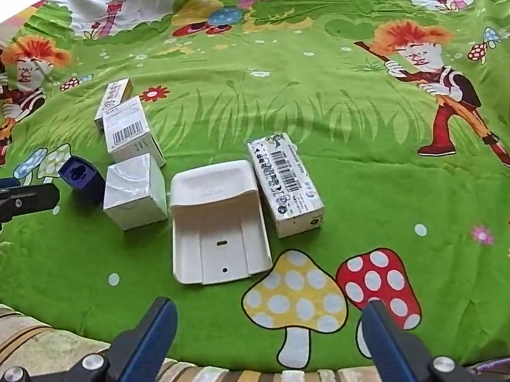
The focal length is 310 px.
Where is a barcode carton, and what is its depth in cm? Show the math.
Position in the image: (291, 196)
Opposite edges: (262, 192), (308, 175)
Size in the image = sqrt((308 - 262)^2 + (192 - 175)^2) = 49 px
Actual size ≈ 3.3 cm
Depth = focal length * actual size / size in the image = 310 * 3.3 / 49 = 20.9 cm
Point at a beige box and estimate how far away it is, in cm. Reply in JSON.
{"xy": [118, 92], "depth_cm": 30.4}
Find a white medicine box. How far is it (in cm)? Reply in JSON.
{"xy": [135, 199], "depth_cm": 19.5}
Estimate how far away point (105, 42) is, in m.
0.400
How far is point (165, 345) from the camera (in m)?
0.100
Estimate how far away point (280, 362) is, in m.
0.166
